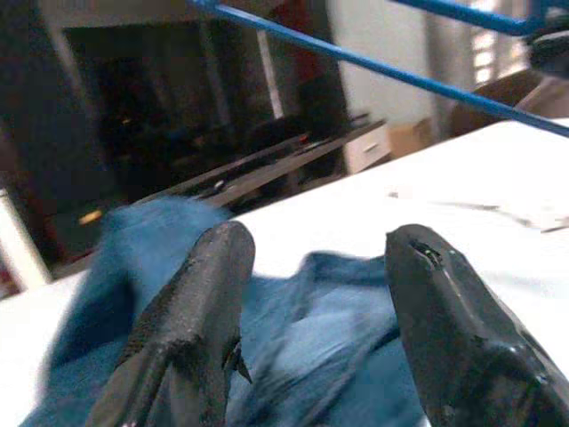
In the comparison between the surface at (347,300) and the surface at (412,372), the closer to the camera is the surface at (412,372).
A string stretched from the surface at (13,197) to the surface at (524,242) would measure 117.8 centimeters.
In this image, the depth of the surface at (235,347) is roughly 7.9 centimeters.
